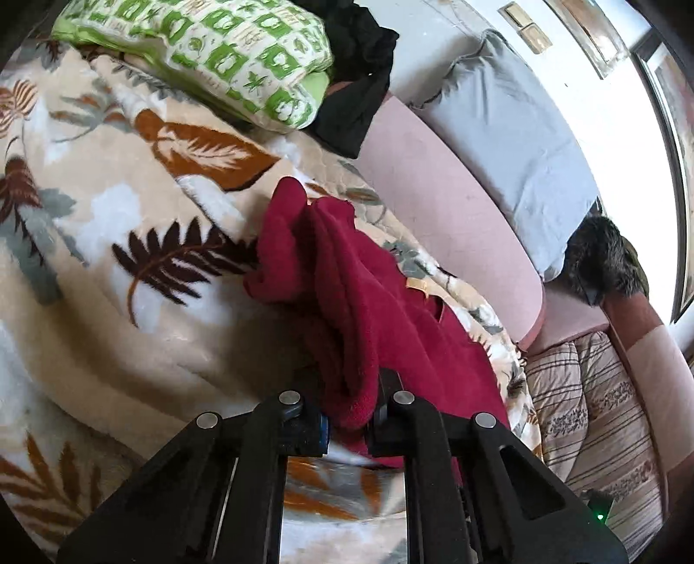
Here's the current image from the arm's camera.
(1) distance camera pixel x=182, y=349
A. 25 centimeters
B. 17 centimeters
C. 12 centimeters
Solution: C
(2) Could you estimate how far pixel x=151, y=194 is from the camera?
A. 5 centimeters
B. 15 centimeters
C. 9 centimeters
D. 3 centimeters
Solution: B
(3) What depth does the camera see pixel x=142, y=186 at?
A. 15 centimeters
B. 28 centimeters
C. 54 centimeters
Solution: A
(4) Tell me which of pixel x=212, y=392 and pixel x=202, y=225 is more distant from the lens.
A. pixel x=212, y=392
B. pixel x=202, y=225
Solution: B
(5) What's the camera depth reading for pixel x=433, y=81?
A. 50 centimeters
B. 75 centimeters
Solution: A
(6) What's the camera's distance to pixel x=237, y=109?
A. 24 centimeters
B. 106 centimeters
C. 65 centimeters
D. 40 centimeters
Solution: A
